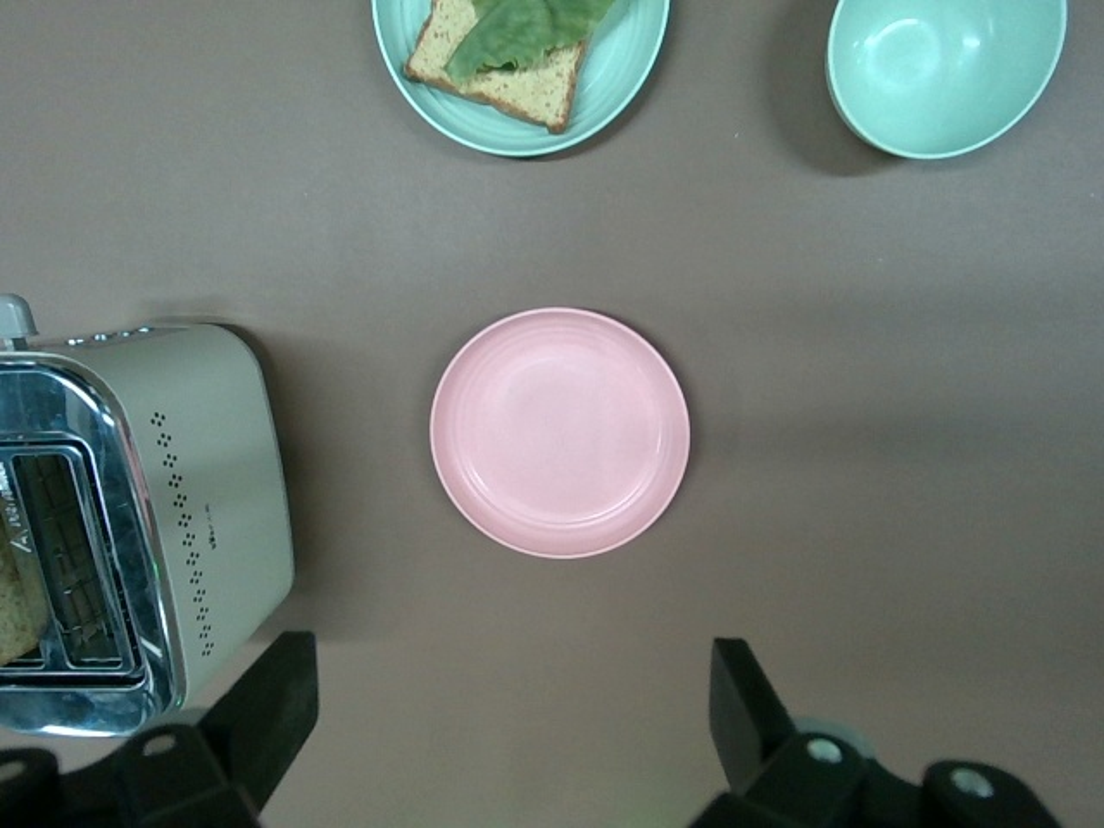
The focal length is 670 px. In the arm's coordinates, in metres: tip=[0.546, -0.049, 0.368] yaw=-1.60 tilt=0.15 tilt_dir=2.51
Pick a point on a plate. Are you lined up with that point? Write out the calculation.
Plate: at (561, 421)
Spot straight below the gripper: (584, 401)
Error right in the picture ≈ -0.019 m
Error up in the picture ≈ -0.017 m
Picture right, in the arm's axes = (cos(yaw), sin(yaw)) = (cos(-1.60), sin(-1.60)) = (-0.029, -1.000)
Picture up, in the arm's axes = (-sin(yaw), cos(yaw)) = (1.000, -0.029)
Move = error right × picture right + error up × picture up = -0.019 × (-0.029, -1.000) + (-0.017) × (1.000, -0.029) = (-0.016, 0.019) m
Target = tip + move = (0.546, -0.049) + (-0.016, 0.019) = (0.530, -0.030) m
Distance to move = √((-0.016)² + 0.019²) = 0.025 m
Lined up (within 0.02 m)? 0.025 ≥ 0.02, so no
